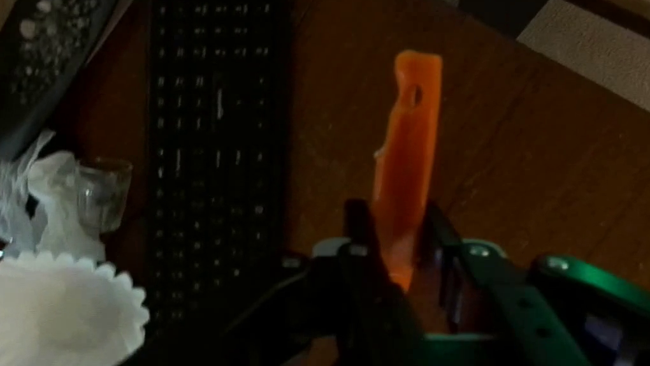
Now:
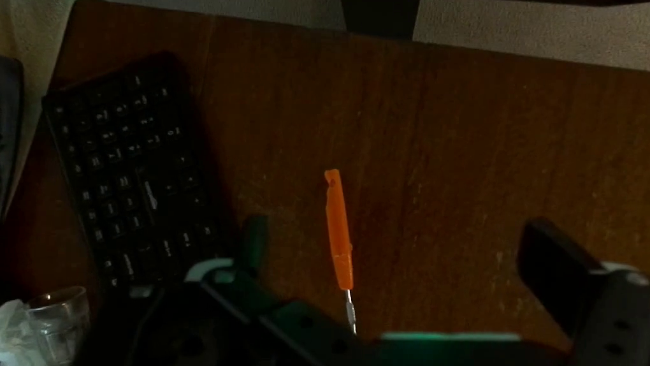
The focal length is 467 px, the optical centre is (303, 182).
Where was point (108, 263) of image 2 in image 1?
[160, 152]
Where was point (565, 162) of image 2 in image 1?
[626, 223]
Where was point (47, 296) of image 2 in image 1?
[96, 159]
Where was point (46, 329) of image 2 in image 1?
[88, 190]
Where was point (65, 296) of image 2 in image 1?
[113, 166]
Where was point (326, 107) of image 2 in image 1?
hidden
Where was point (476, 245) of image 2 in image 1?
hidden
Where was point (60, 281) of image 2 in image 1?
[111, 150]
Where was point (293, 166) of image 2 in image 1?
[361, 126]
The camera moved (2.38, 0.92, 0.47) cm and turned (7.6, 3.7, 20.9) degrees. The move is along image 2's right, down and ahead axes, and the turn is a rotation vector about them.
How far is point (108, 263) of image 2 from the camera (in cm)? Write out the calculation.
Same point in image 1: (160, 152)
Lens distortion: small
Without the rotation = (160, 152) rotated by (-7.6, -3.7, -20.9) degrees = (136, 273)
Shift in x = 136 − 108 = 28 px
Pixels from centre = 136 − 303 = -167 px
Depth = (focal length × move right − pixels from centre × move ahead) ÷ shift = (467 × 2.38 − (-167) × 0.47) ÷ 28 = (1111.46 − (-78.49)) ÷ 28 = 1189.95 ÷ 28 = 42.5 cm
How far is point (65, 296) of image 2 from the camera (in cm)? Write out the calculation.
Same point in image 1: (113, 166)
Lens distortion: small
Without the rotation = (113, 166) rotated by (-7.6, -3.7, -20.9) degrees = (93, 305)
Shift in x = 93 − 65 = 28 px
Pixels from centre = 93 − 303 = -210 px
Depth = (focal length × move right − pixels from centre × move ahead) ÷ shift = (467 × 2.38 − (-210) × 0.47) ÷ 28 = (1111.46 − (-98.7)) ÷ 28 = 1210.16 ÷ 28 = 43.2 cm
